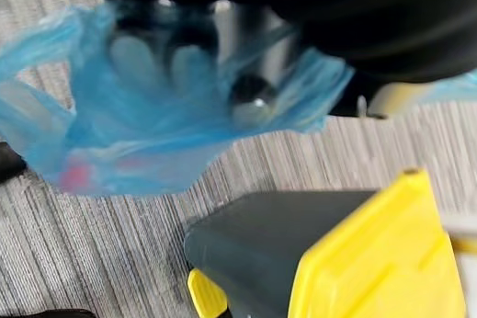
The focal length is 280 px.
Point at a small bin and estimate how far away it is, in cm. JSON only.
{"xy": [323, 276], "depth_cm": 30.3}
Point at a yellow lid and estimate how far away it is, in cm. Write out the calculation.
Location: (209, 298)
Opposite edges: (196, 269), (217, 316)
Size in the image = √((217 - 196)² + (316 - 269)²) = 51 px
Actual size ≈ 11.2 cm
Distance = focal length × actual size / size in the image = 280 × 11.2 / 51 = 61.5 cm
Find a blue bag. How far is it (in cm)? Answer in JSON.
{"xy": [150, 119], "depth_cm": 8.7}
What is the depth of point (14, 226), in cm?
50.0
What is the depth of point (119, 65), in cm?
7.7
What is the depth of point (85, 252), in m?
0.554
